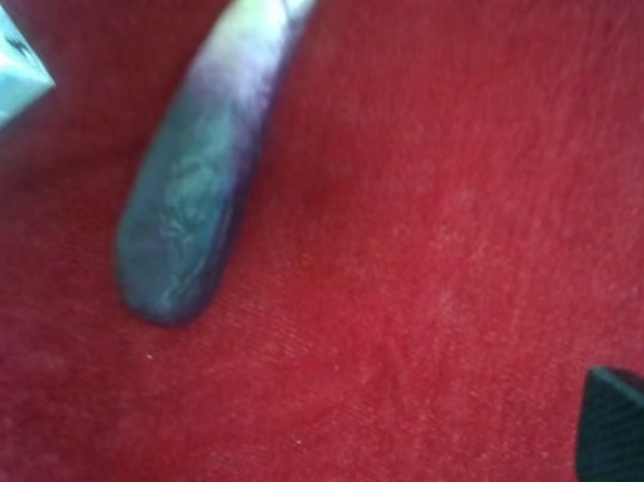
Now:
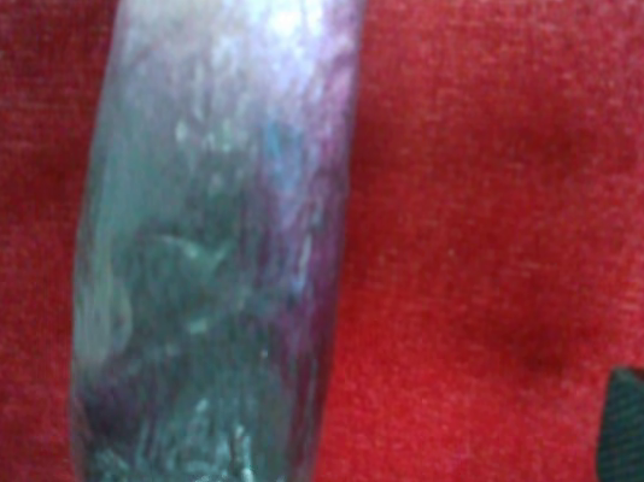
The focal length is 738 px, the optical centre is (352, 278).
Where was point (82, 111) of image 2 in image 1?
[159, 112]
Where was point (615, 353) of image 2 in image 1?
[377, 263]
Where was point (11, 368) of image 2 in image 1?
[78, 234]
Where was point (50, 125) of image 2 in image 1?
[142, 116]
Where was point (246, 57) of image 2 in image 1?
[238, 74]
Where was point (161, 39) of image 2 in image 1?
[209, 63]
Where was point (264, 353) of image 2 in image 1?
[216, 187]
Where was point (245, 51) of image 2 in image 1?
[238, 72]
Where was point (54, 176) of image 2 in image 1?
[136, 140]
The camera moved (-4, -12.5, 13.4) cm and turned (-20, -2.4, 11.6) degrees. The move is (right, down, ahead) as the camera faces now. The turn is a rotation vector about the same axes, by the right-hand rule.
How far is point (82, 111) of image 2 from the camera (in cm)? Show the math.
Same point in image 1: (159, 112)
Lens distortion: small
Without the rotation = (159, 112) rotated by (20, 2.4, -11.6) degrees = (105, -141)
Shift in y = -141 - 111 = -252 px
Pixels from centre = -141 - 278 = -419 px
Depth = (focal length × move down - pixels from centre × move ahead) / shift = (738 × (-12.5) - (-419) × 13.4) / (-252) = (-9225 - (-5614.6)) / (-252) = -3610.4 / (-252) = 14.3 cm
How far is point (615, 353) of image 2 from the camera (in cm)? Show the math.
Same point in image 1: (377, 263)
Lens distortion: small
Without the rotation = (377, 263) rotated by (20, 2.4, -11.6) degrees = (380, -15)
Shift in y = -15 - 353 = -368 px
Pixels from centre = -15 - 278 = -293 px
Depth = (focal length × move down - pixels from centre × move ahead) / shift = (738 × (-12.5) - (-293) × 13.4) / (-368) = (-9225 - (-3926.2)) / (-368) = -5298.8 / (-368) = 14.4 cm
